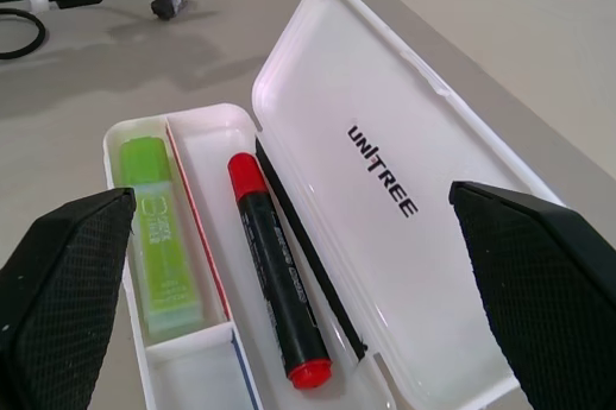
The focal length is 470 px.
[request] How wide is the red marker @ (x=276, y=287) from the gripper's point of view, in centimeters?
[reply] 1.8 cm
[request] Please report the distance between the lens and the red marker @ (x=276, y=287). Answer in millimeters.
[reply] 211 mm
